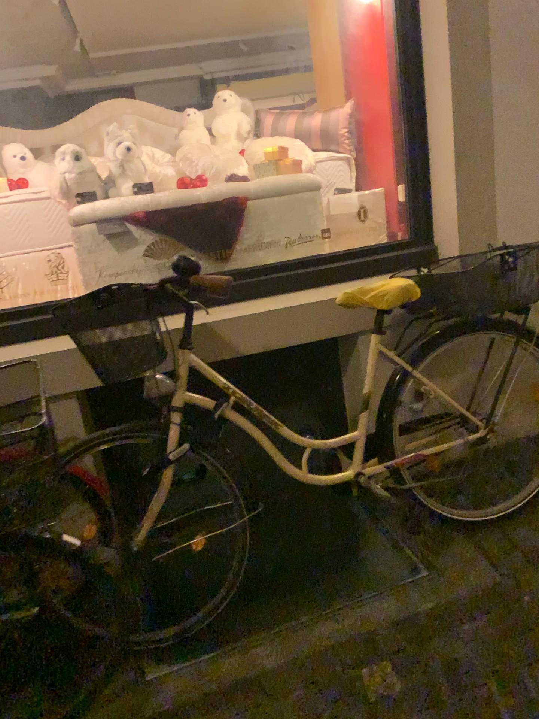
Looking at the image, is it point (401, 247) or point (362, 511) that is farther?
point (401, 247)

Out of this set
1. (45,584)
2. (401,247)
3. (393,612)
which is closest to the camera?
(45,584)

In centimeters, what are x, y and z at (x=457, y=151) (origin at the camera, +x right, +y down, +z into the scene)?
(68, -72, 213)

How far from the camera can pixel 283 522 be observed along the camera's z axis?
227cm

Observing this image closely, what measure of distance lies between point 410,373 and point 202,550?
0.87m

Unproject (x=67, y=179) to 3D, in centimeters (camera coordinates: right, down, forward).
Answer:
(-70, -60, 207)

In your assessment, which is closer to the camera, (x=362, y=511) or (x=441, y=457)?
(x=441, y=457)

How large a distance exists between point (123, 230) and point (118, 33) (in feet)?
2.14

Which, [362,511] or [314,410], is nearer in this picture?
[362,511]

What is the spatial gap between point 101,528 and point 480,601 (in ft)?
4.10

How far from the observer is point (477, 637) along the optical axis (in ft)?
5.40

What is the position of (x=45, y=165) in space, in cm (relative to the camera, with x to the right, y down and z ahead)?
(-78, -65, 208)

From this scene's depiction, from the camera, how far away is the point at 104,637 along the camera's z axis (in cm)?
187

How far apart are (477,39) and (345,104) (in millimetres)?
522

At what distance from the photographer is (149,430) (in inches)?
72.4

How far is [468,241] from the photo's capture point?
226 centimetres

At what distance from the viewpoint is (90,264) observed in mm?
2164

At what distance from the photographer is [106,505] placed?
1927 millimetres

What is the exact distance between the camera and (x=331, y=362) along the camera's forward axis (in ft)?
7.77

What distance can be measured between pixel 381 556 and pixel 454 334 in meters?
0.80

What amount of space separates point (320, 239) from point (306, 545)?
119cm

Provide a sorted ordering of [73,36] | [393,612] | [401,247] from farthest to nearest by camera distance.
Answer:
1. [401,247]
2. [73,36]
3. [393,612]

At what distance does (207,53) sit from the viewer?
2105 millimetres
